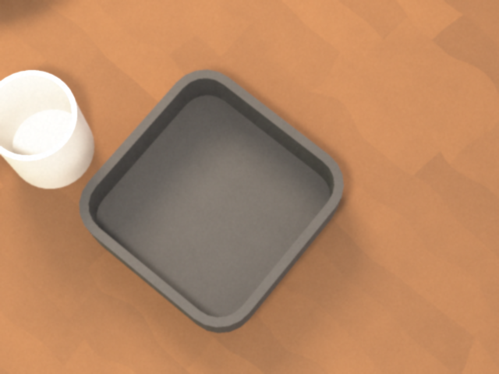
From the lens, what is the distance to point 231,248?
2.561 ft

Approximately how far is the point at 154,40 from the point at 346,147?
18.2cm

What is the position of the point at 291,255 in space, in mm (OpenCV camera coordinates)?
(32, 51, 739)

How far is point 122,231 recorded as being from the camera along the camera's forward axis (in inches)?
30.88

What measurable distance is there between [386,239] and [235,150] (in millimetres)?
139

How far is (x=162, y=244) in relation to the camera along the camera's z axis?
782 mm

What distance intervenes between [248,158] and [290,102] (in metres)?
0.060

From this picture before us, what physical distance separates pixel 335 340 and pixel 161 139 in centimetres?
21.1

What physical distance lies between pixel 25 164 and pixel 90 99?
110mm

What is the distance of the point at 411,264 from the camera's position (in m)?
0.780

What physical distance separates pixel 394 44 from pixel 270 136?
0.429ft

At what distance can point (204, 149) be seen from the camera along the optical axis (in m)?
0.800

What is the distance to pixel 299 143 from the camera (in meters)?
0.762

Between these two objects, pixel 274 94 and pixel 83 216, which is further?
pixel 274 94

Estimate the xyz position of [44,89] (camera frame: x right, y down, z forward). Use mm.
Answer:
(-157, -74, 762)

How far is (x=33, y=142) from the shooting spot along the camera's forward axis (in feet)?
2.629

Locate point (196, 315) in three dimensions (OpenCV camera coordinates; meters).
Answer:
(-0.038, 0.094, 0.728)

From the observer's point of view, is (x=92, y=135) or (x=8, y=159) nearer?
(x=8, y=159)

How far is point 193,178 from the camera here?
0.795 m

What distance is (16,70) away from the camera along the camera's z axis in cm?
82.1
